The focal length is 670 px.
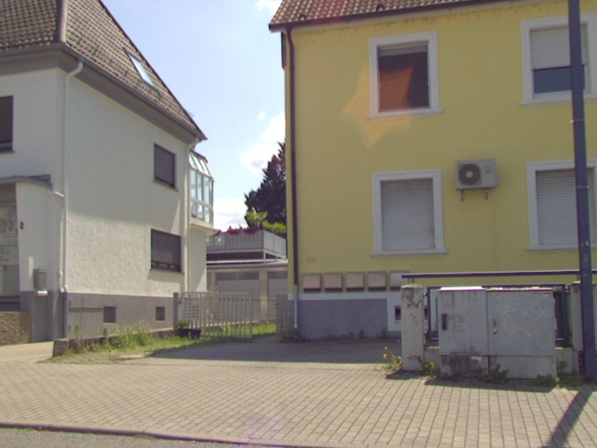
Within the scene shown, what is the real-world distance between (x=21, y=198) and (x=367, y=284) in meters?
8.55

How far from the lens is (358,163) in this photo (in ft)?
50.5

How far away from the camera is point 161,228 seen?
23241 millimetres

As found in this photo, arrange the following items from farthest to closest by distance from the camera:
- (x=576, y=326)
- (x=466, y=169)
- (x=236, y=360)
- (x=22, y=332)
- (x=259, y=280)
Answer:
(x=259, y=280)
(x=22, y=332)
(x=466, y=169)
(x=236, y=360)
(x=576, y=326)

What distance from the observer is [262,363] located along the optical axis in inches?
410

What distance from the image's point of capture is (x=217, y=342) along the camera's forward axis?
15.6m

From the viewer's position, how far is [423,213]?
49.7ft

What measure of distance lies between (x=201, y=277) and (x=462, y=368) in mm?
19307

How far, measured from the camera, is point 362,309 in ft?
49.1

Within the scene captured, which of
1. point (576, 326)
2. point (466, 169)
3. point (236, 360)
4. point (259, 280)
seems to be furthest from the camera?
point (259, 280)

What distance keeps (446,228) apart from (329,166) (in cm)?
289

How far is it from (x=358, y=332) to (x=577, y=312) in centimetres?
650

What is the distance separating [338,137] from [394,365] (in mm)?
7215

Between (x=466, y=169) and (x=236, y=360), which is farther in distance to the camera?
(x=466, y=169)

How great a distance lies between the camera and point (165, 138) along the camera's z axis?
24.0 meters

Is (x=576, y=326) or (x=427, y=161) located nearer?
(x=576, y=326)

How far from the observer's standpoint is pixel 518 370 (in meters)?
8.66

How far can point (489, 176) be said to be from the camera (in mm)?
14336

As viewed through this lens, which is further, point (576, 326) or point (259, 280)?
point (259, 280)

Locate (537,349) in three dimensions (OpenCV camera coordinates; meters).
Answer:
(2.96, 1.52, 8.63)

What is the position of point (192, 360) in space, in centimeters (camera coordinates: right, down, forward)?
(-176, 218, 1091)

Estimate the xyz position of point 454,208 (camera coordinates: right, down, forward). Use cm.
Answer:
(334, -31, 1489)

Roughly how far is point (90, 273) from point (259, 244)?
21441 millimetres
